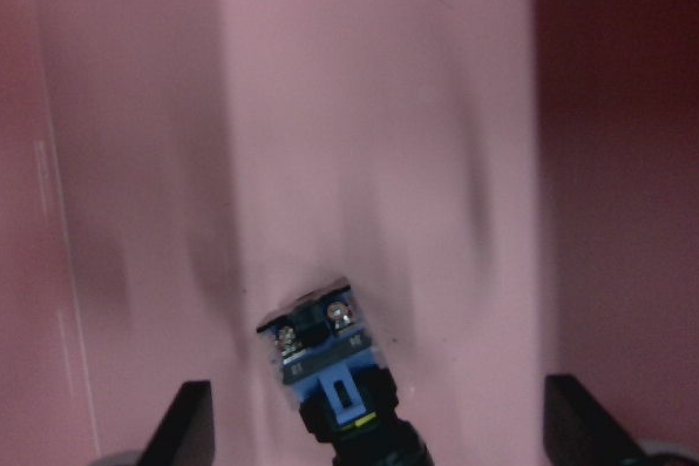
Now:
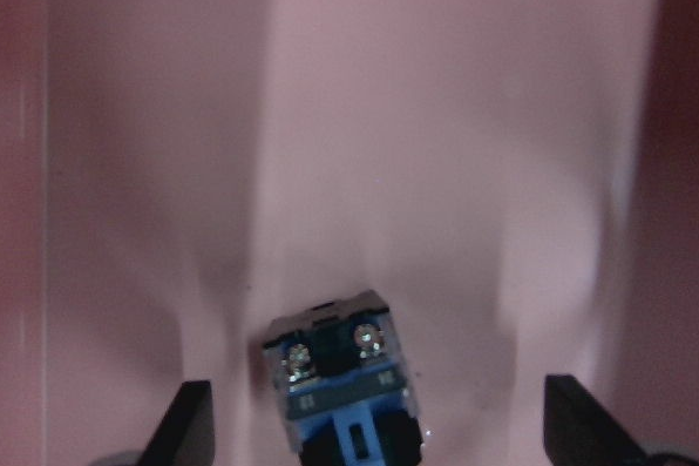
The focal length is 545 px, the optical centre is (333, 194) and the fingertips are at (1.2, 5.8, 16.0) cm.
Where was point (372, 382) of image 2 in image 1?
[346, 346]
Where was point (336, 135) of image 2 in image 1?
[293, 157]
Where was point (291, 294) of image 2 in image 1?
[279, 290]
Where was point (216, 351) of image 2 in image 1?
[225, 343]
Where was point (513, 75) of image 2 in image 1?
[425, 85]
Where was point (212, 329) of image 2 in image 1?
[220, 327]
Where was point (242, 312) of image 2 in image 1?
[242, 311]
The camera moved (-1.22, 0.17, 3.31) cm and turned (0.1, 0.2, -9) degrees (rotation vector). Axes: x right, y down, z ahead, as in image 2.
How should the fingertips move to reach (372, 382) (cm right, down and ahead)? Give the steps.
Same point in image 1: (346, 346)
Lens distortion: small
With the camera's turn undone = (346, 346) rotated by (-0.1, -0.2, 9) degrees = (320, 347)
Parallax in x = 320 - 372 = -52 px
Pixels from centre = 320 - 333 = -13 px
Depth = (focal length · move right - pixels from centre · move ahead) / parallax = (545 · (-1.22) - (-13) · 3.31) / (-52) = (-664.9 - (-43.03)) / (-52) = -621.87 / (-52) = 12.0 cm
Right of the camera = (x - centre x) · depth / focal length = (372 - 333) · 12.0 / 545 = 0.9 cm
Down from the camera = (y - centre y) · depth / focal length = (382 - 194) · 12.0 / 545 = 4.1 cm
From the fingertips = (right, down, depth) - fingertips = (0.9, 4.1, 12.0) - (1.2, 5.8, 16.0) = (-0.3, -1.7, -4.0) cm
Would closing now pinch that exact spot? no
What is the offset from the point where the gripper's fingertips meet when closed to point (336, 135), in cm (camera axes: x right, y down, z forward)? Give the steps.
Same point in image 1: (293, 157)
Lens distortion: small
With the camera's turn undone = (293, 157) rotated by (-0.1, -0.2, 9) degrees = (297, 152)
Parallax in x = 297 - 336 = -39 px
Pixels from centre = 297 - 333 = -36 px
Depth = (focal length · move right - pixels from centre · move ahead) / parallax = (545 · (-1.22) - (-36) · 3.31) / (-39) = (-664.9 - (-119.16)) / (-39) = -545.74 / (-39) = 14.0 cm
Right of the camera = (x - centre x) · depth / focal length = (336 - 333) · 14.0 / 545 = 0.1 cm
Down from the camera = (y - centre y) · depth / focal length = (135 - 194) · 14.0 / 545 = -1.5 cm
From the fingertips = (right, down, depth) - fingertips = (0.1, -1.5, 14.0) - (1.2, 5.8, 16.0) = (-1.1, -7.3, -2.0) cm
Would closing now pinch that exact spot? no
